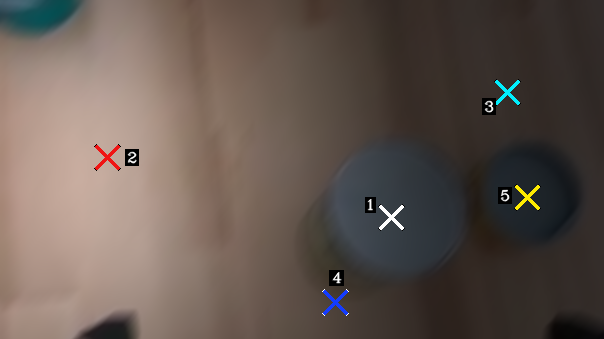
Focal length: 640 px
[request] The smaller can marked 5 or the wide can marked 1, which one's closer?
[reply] The wide can.
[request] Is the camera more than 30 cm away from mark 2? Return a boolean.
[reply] True
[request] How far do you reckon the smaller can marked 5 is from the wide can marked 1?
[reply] 13.1 cm.
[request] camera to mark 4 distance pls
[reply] 38.9 cm.
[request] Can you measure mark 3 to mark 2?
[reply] 26.8 cm.
